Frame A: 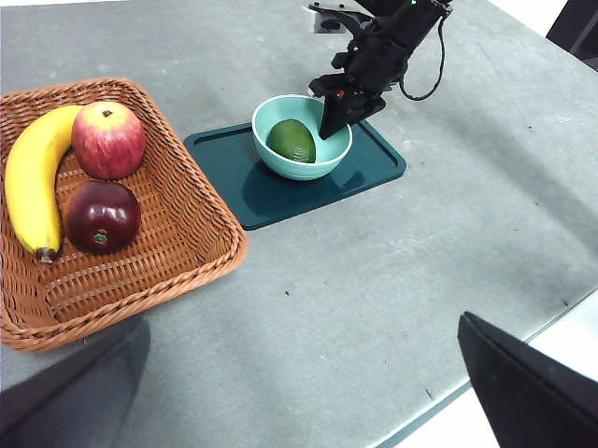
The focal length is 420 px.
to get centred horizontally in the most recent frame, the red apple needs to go right.
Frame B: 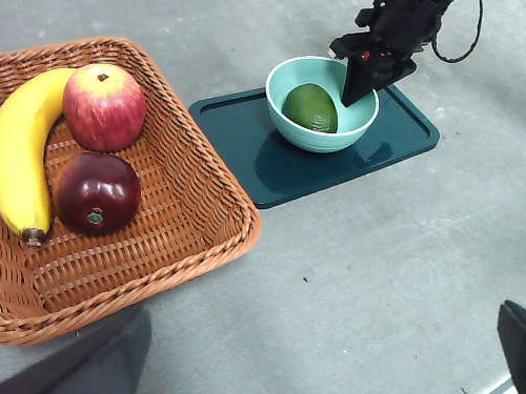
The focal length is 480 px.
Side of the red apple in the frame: left.
